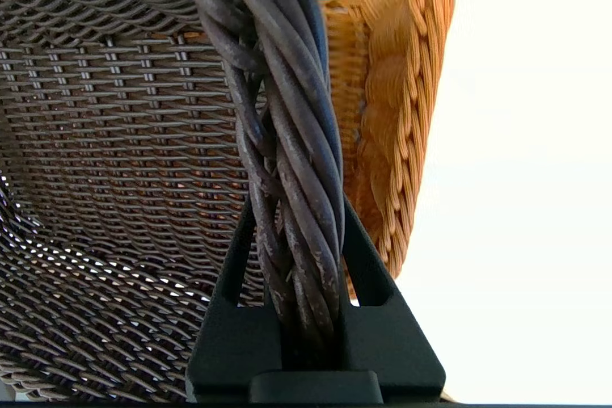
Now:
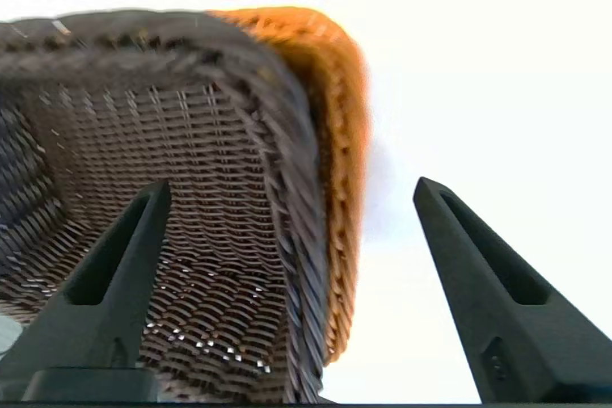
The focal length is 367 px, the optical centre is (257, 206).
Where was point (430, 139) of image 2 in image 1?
[467, 62]
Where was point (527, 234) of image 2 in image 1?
[565, 161]
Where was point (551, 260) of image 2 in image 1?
[588, 188]
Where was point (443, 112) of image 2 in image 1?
[483, 30]
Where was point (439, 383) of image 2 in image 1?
[460, 324]
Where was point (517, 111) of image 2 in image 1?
[567, 24]
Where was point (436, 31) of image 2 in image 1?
out of view
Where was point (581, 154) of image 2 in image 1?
out of view
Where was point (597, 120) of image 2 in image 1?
out of view
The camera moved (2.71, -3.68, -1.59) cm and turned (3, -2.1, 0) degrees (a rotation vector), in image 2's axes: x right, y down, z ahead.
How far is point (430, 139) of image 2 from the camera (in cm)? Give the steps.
Match in image 1: (467, 62)
Lens distortion: small
Without the rotation = (467, 62) rotated by (-3, 2.1, 0) degrees = (481, 81)
Parallax in y = 81 - 139 = -58 px
Pixels from centre = 81 - 206 = -125 px
Depth = (focal length * move down - pixels from centre * move ahead) / parallax = (367 * (-3.68) - (-125) * (-1.59)) / (-58) = (-1350.56 - 198.75) / (-58) = -1549.31 / (-58) = 26.7 cm
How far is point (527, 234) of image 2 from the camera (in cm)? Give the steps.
Match in image 1: (565, 161)
Lens distortion: small
Without the rotation = (565, 161) rotated by (-3, 2.1, 0) degrees = (587, 179)
Parallax in x = 587 - 527 = 60 px
Pixels from centre = 587 - 257 = 330 px
Depth = (focal length * move right - pixels from centre * move ahead) / parallax = (367 * 2.71 - 330 * (-1.59)) / 60 = (994.57 - (-524.7)) / 60 = 1519.27 / 60 = 25.3 cm
